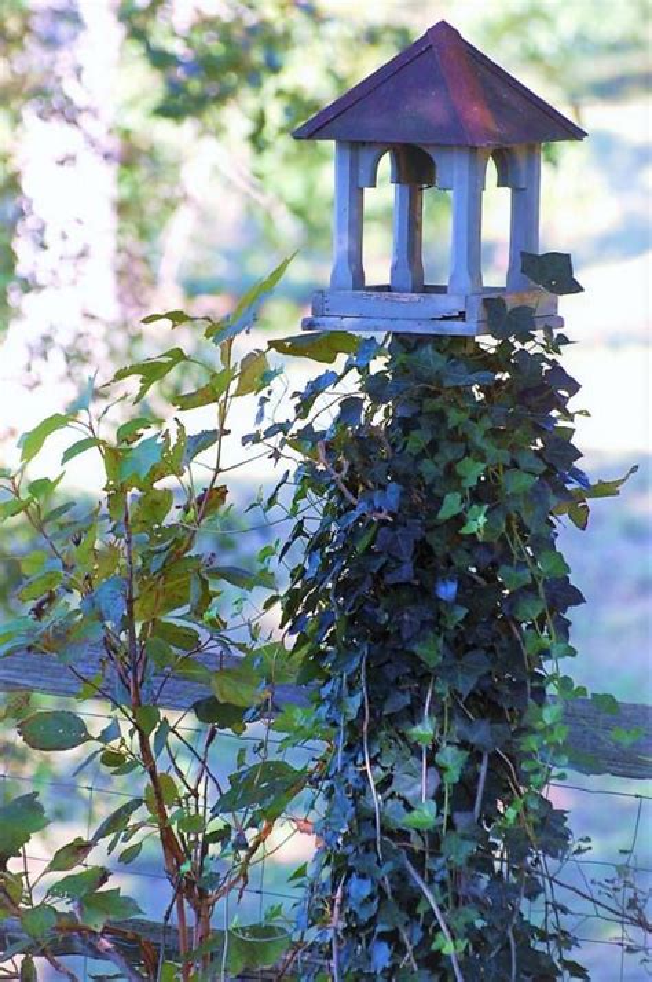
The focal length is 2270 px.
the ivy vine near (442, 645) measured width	1.0 feet
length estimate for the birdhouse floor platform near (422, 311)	1.0 feet
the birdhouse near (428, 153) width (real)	1.1 feet
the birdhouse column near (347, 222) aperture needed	0.1 feet
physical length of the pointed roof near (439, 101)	1.1 feet
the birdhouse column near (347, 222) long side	0.6 feet
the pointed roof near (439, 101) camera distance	8.6 feet
